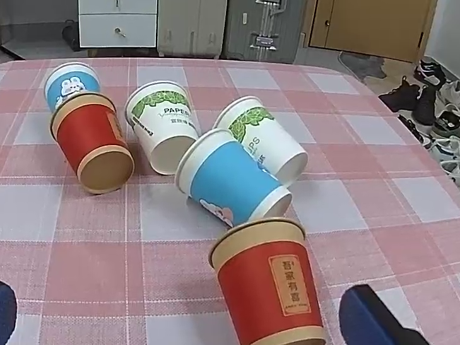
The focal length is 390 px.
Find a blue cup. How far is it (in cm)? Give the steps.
Location: (216, 171)
Endpoints: (208, 210), (255, 161)
Apparent size = sqrt((255 - 208)^2 + (210 - 161)^2) = 68 px
Physical size: about 5.8 cm
Distance from the camera = focal length * physical size / apparent size = 390 * 5.8 / 68 = 33.3 cm
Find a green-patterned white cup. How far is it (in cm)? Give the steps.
Location: (248, 119)
Endpoints: (228, 106), (304, 170)
Apparent size = sqrt((304 - 228)^2 + (170 - 106)^2) = 99 px
Physical size: about 10.0 cm
Distance from the camera = focal length * physical size / apparent size = 390 * 10.0 / 99 = 39.4 cm
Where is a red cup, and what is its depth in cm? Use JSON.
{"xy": [262, 259], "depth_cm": 23.8}
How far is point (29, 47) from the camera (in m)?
1.914
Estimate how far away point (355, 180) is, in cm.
40.9
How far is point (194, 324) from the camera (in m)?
0.267
